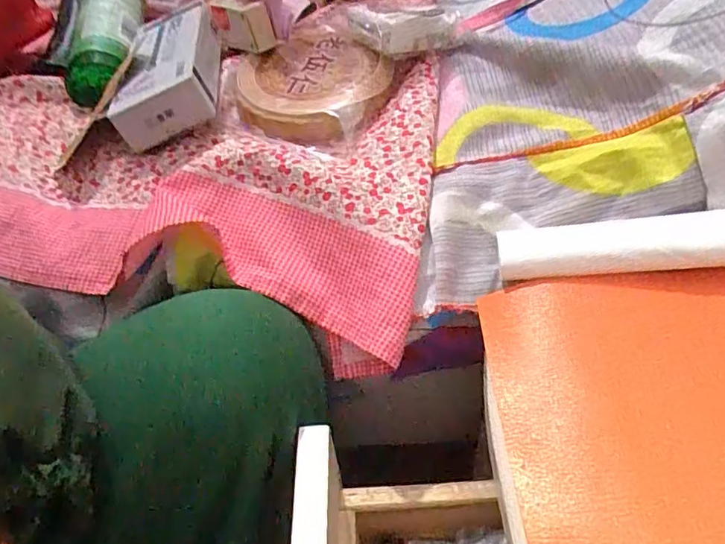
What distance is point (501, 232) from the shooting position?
321 millimetres

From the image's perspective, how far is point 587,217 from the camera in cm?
31.3

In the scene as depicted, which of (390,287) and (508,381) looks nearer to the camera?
(508,381)

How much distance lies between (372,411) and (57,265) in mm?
221

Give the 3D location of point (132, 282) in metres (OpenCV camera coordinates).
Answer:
(-0.133, 0.006, 0.320)

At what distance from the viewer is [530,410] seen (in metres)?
0.246

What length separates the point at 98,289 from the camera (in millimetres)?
325

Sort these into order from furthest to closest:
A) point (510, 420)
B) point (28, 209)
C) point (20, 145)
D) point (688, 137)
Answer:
point (20, 145), point (28, 209), point (688, 137), point (510, 420)

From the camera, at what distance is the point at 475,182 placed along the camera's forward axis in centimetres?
33.2

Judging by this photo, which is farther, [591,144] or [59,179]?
[59,179]

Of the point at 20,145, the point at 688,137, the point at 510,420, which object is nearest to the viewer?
the point at 510,420

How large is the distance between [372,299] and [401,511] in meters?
0.121

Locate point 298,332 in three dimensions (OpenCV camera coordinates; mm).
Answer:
(-36, 34, 311)

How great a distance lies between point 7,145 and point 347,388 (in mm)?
293

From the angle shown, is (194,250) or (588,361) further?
(194,250)

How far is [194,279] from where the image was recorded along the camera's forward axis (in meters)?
0.319

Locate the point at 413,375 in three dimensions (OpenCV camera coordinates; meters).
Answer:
(0.034, 0.070, 0.370)

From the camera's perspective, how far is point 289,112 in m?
0.378

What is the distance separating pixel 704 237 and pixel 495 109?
0.485 feet

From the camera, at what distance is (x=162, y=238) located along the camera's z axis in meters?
0.304

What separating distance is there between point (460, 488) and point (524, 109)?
0.787 ft

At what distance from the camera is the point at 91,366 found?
29.1 cm
